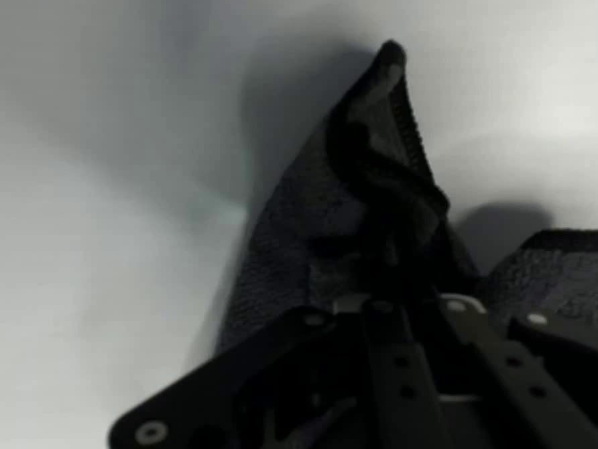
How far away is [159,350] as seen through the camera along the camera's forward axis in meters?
0.198

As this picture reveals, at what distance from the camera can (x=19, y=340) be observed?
19.1cm

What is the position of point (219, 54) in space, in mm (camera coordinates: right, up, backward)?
(-26, 56, -164)

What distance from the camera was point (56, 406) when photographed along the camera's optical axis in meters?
0.202

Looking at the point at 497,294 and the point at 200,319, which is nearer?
the point at 497,294

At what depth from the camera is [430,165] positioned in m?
0.179

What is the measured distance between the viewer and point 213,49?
0.163 m

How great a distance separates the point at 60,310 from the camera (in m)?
0.189

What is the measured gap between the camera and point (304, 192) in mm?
159

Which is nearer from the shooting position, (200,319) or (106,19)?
(106,19)

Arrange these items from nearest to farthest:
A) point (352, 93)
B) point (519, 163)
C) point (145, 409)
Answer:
point (145, 409)
point (352, 93)
point (519, 163)

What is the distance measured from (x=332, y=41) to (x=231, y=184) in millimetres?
60

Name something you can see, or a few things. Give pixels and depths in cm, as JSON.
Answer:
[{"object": "grey towel", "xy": [284, 250], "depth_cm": 16.4}]

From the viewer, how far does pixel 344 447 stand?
0.084 m

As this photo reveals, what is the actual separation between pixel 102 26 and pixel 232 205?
7.2cm

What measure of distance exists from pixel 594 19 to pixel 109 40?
0.161 meters

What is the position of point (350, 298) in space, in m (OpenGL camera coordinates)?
(0.015, -0.021, -0.142)
